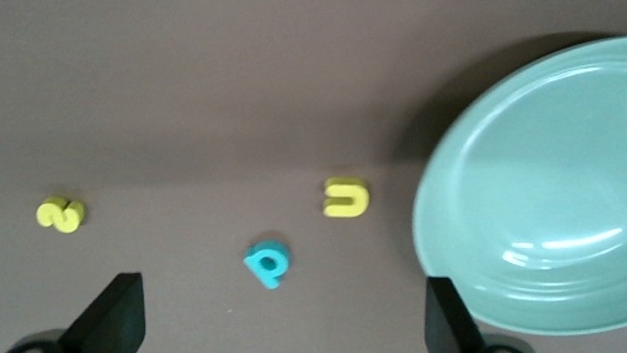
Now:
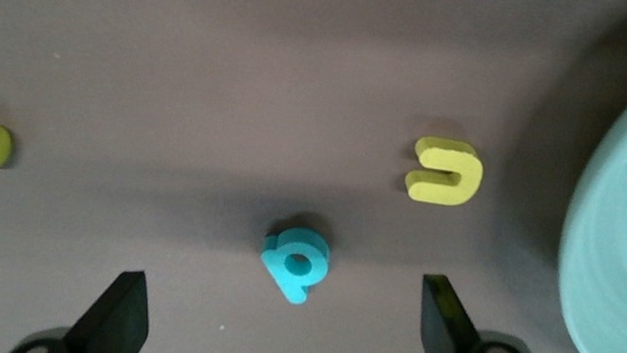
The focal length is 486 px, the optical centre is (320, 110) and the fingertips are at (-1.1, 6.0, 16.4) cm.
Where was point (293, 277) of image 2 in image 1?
[267, 271]
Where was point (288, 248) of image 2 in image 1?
[261, 253]
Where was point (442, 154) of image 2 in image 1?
[340, 187]
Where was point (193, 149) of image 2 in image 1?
[194, 201]
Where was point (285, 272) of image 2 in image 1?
[262, 269]
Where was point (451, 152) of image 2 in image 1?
[345, 185]
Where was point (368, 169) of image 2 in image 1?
[300, 200]
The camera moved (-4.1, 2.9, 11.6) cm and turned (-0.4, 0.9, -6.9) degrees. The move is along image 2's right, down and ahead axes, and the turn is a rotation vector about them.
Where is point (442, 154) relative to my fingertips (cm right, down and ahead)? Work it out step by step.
Match in image 1: (340, 187)
Lens distortion: small
Corrected for the turn = (340, 187) rotated by (0.4, -0.9, 6.9) degrees = (323, 185)
Disparity in x = 323 − 442 = -119 px
Pixels from centre = 323 − 320 = 3 px
Depth = (focal length × move right − pixels from centre × move ahead) / disparity = (486 × (-4.1) − 3 × 11.6) / (-119) = (-1992.6 − 34.8) / (-119) = -2027.4 / (-119) = 17.0 cm
Right of the camera = (x − centre x) × depth / focal length = (442 − 320) × 17.0 / 486 = 4.3 cm
Down from the camera = (y − centre y) × depth / focal length = (154 − 110) × 17.0 / 486 = 1.5 cm
From the fingertips = (right, down, depth) − fingertips = (4.3, 1.5, 17.0) − (-1.1, 6.0, 16.4) = (5.4, -4.5, 0.6) cm
Would closing now pinch that exact spot? no
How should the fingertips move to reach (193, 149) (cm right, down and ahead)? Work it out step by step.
Match in image 1: (194, 201)
Lens distortion: small
Corrected for the turn = (194, 201) rotated by (0.4, -0.9, 6.9) degrees = (176, 182)
Disparity in y = 182 − 149 = 33 px
Pixels from centre = 182 − 110 = 72 px
Depth = (focal length × move down − pixels from centre × move ahead) / disparity = (486 × 2.9 − 72 × 11.6) / 33 = (1409.4 − 835.2) / 33 = 574.2 / 33 = 17.4 cm
Right of the camera = (x − centre x) × depth / focal length = (193 − 320) × 17.4 / 486 = -4.5 cm
Down from the camera = (y − centre y) × depth / focal length = (149 − 110) × 17.4 / 486 = 1.4 cm
From the fingertips = (right, down, depth) − fingertips = (-4.5, 1.4, 17.4) − (-1.1, 6.0, 16.4) = (-3.4, -4.6, 1.0) cm
Would closing now pinch that exact spot? no
